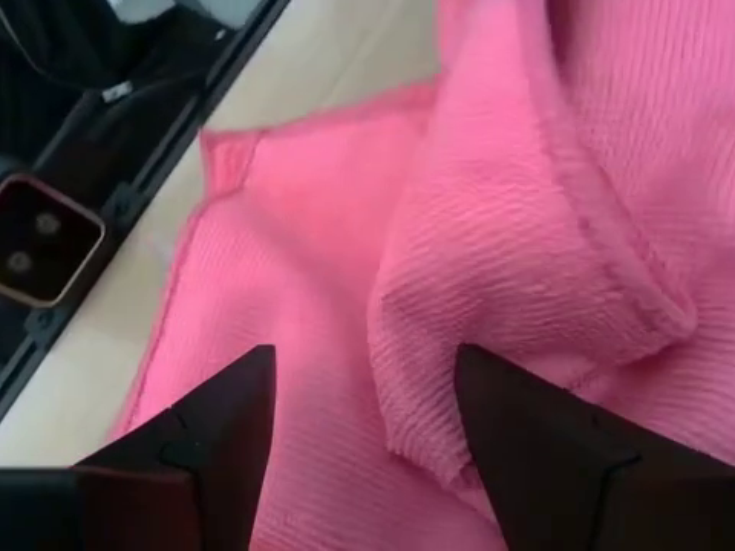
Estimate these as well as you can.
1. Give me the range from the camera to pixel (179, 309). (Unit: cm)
Roughly 16.3cm.
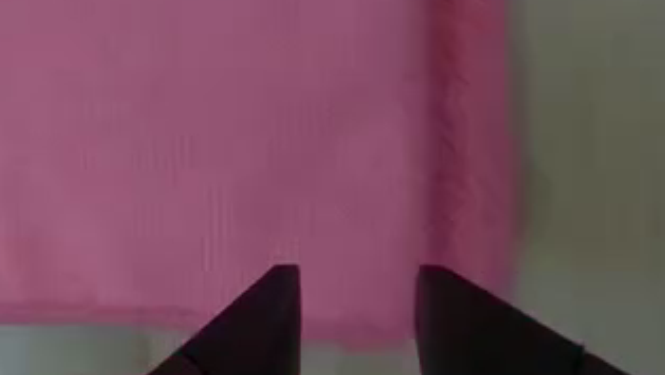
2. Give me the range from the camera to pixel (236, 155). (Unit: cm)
Roughly 15.0cm.
